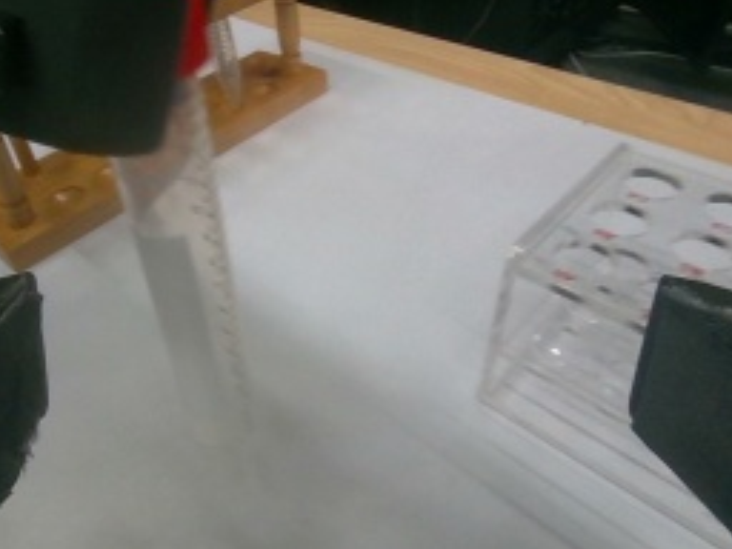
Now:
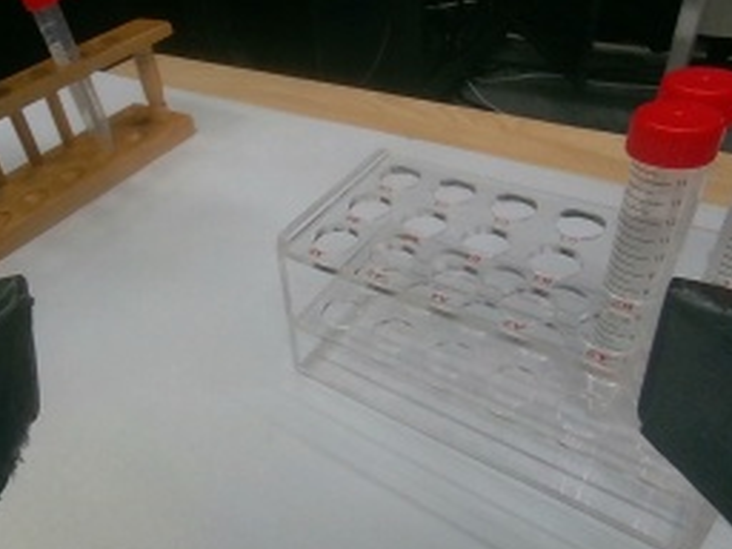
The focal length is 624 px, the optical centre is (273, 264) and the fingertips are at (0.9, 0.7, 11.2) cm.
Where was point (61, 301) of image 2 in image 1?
[186, 273]
